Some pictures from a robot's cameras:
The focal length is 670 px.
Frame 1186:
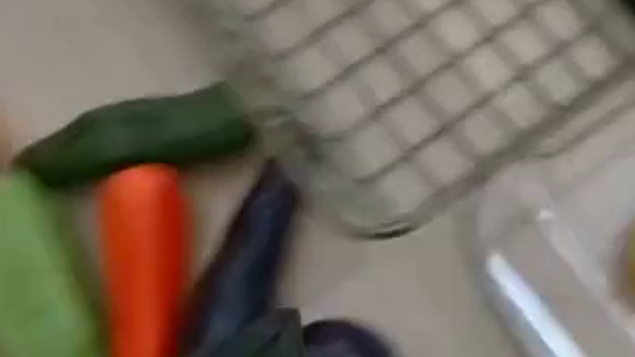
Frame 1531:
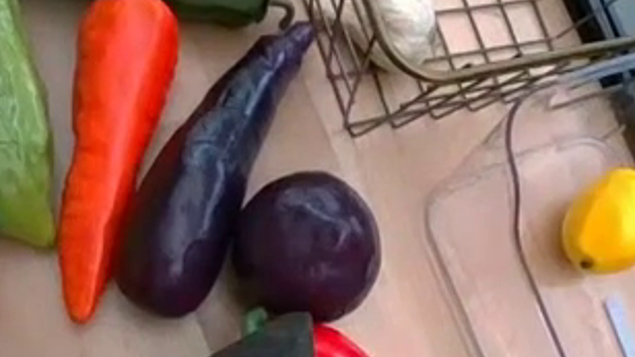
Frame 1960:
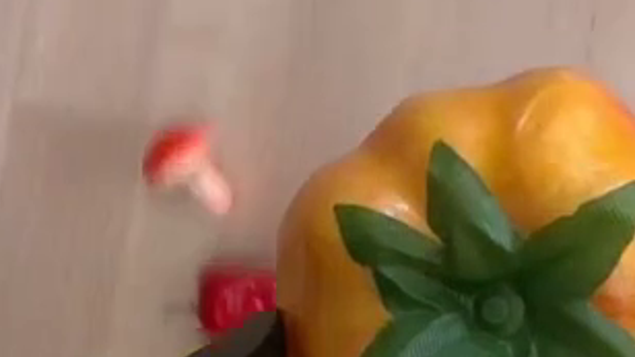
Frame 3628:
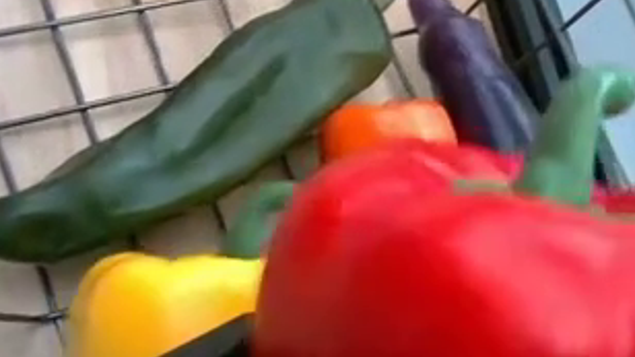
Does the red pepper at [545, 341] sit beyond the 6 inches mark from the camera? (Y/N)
N
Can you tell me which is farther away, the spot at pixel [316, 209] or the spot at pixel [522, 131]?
the spot at pixel [522, 131]
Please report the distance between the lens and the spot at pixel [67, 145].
8.5 inches
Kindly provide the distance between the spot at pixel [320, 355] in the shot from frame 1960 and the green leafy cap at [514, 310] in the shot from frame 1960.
1.1 inches
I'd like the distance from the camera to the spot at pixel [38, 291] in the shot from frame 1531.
12.1 inches
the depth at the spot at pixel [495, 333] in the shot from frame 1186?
12.7 inches
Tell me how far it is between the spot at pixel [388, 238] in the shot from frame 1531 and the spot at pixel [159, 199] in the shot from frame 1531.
4.7 inches
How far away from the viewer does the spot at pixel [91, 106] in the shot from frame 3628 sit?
8.7 inches
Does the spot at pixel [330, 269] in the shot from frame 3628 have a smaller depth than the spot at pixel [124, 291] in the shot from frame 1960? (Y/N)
Y
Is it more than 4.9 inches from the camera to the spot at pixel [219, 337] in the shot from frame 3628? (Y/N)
N
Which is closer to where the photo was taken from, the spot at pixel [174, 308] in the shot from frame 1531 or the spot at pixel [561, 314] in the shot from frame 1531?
the spot at pixel [174, 308] in the shot from frame 1531
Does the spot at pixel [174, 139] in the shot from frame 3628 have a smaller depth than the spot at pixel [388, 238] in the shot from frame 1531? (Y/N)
Y
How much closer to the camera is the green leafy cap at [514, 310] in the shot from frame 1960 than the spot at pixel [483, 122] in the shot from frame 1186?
10.4 inches
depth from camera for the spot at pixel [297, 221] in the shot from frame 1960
4.1 inches
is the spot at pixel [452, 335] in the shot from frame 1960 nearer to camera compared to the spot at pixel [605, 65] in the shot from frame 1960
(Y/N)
Y
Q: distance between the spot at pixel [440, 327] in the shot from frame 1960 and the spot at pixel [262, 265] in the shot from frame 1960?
7.0 inches
